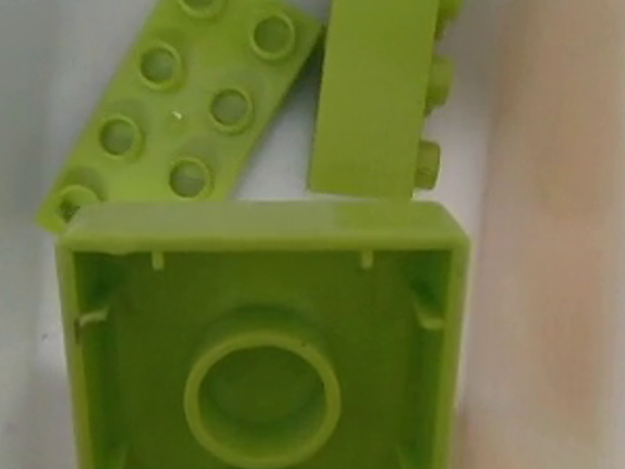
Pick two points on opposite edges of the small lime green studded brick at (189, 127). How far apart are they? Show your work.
Actual span ≈ 3.0 cm
Edge pixels: (112, 83), (245, 159)
Span in pixels = √((245 − 112)² + (159 − 83)²) = 153 px
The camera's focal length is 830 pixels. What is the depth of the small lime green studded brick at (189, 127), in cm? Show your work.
Distance from the camera = focal length × actual span / span in pixels = 830 × 3.0 / 153 = 16.3 cm
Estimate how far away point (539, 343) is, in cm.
13.4
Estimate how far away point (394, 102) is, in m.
0.149
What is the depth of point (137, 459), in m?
0.080
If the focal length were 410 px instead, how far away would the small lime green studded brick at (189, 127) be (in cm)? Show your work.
Distance from the camera = focal length × actual span / span in pixels = 410 × 3.0 / 153 = 8.0 cm
